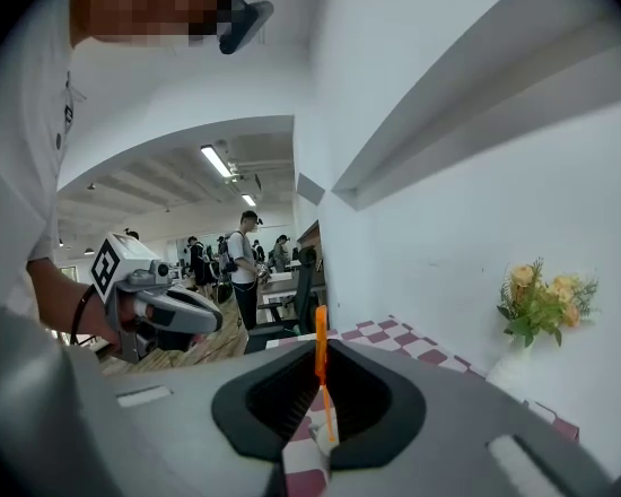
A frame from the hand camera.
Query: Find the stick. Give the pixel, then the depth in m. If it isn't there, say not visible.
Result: x=321, y=342, 0.10 metres
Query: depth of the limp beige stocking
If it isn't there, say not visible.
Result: not visible
